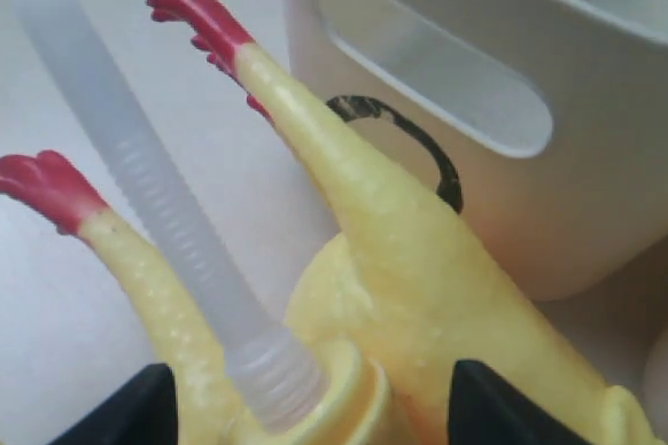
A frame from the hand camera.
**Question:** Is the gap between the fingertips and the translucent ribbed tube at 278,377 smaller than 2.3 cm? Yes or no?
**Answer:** Yes.

